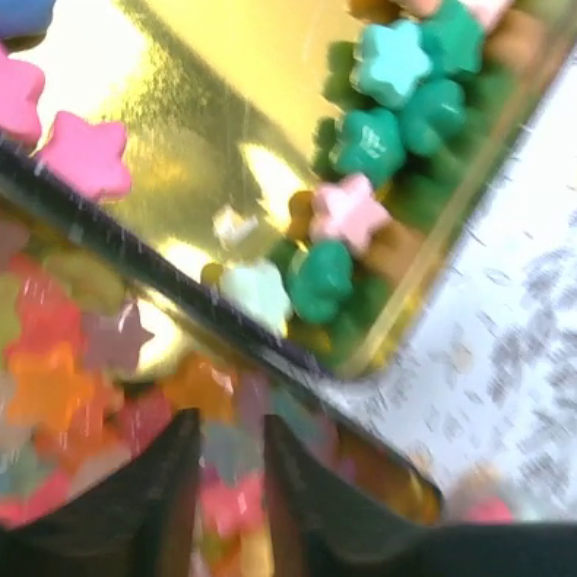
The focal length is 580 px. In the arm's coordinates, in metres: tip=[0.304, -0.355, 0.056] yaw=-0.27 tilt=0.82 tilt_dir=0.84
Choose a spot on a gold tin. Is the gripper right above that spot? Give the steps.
Gold tin: at (174, 102)
Going straight down, the gripper lands at: (201, 407)
Offset right in the image ≈ -0.006 m
Offset up in the image ≈ 0.085 m
Image right, in the arm's axes = (cos(yaw), sin(yaw)) = (cos(-0.27), sin(-0.27)) = (0.964, -0.267)
Image up, in the arm's axes = (-sin(yaw), cos(yaw)) = (0.267, 0.964)
Move = offset right · image right + offset up · image up = -0.006 · (0.964, -0.267) + 0.085 · (0.267, 0.964) = (0.017, 0.084) m
Goal = tip + move = (0.304, -0.355) + (0.017, 0.084) = (0.321, -0.271) m
Distance to move = √(0.017² + 0.084²) = 0.086 m
Lined up (within 0.02 m)? 0.086 ≥ 0.02, so no
